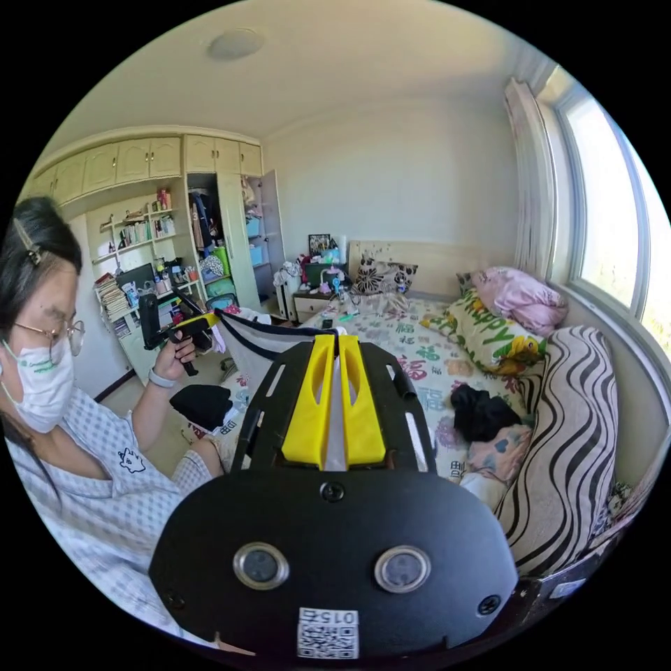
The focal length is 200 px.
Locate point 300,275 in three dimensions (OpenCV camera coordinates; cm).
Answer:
(-47.5, -85.9, 250.8)

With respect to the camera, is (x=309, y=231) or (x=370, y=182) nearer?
(x=370, y=182)

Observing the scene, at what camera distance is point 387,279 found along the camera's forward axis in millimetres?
1988

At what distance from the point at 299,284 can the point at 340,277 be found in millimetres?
604

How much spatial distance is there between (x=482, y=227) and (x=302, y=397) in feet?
7.167

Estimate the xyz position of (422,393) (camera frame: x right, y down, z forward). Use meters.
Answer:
(0.434, 0.267, 0.907)

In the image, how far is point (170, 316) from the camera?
6.112ft

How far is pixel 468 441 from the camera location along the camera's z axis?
0.623 metres

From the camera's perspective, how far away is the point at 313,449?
61 mm

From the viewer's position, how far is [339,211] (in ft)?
6.702

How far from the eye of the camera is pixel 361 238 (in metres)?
2.070

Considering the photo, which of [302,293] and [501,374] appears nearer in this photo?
[501,374]

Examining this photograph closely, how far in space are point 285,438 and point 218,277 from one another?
2.885 metres

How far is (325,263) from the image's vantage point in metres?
2.299

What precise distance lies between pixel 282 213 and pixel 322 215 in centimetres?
71.0

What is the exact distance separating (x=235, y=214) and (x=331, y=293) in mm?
1777

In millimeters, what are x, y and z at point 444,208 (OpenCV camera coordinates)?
(1056, -1273, 1479)

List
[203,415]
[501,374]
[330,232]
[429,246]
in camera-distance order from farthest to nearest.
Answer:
[330,232] → [429,246] → [501,374] → [203,415]

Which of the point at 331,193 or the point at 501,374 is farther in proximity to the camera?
the point at 331,193

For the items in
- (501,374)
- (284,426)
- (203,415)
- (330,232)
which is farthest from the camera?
(330,232)

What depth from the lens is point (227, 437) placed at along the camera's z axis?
645mm

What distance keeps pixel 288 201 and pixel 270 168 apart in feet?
2.254

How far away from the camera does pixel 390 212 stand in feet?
5.819
